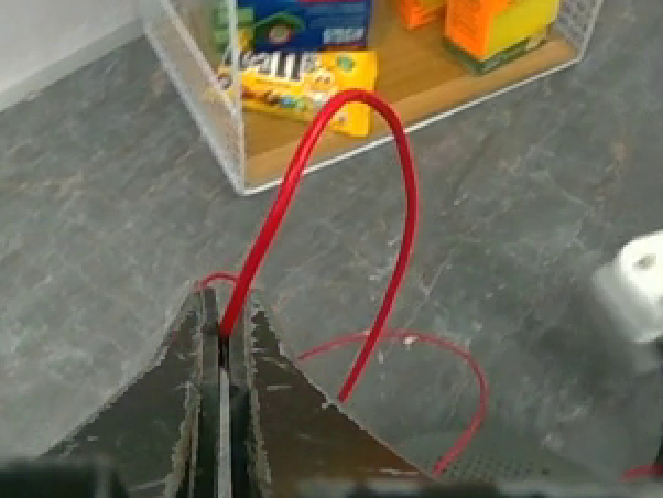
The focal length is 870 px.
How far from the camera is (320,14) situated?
0.650m

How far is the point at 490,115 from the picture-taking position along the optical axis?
2.238ft

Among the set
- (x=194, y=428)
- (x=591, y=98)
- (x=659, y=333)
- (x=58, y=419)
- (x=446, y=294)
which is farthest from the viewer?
(x=591, y=98)

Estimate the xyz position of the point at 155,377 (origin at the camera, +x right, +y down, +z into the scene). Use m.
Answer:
(-0.022, 0.016, 0.105)

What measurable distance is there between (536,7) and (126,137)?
0.325 m

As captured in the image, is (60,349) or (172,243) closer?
(60,349)

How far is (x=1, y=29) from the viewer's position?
654mm

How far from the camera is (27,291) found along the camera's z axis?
1.904ft

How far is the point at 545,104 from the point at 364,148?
0.150 meters

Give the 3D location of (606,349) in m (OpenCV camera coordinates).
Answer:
(0.175, 0.064, 0.580)

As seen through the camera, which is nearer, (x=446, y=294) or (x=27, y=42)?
(x=446, y=294)

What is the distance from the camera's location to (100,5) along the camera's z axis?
2.312 feet

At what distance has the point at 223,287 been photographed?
58.9cm

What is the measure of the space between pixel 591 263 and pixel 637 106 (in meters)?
0.156

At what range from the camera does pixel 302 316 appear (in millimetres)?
582

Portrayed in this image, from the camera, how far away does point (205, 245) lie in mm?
607

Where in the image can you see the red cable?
(410, 192)

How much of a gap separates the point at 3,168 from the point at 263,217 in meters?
0.205
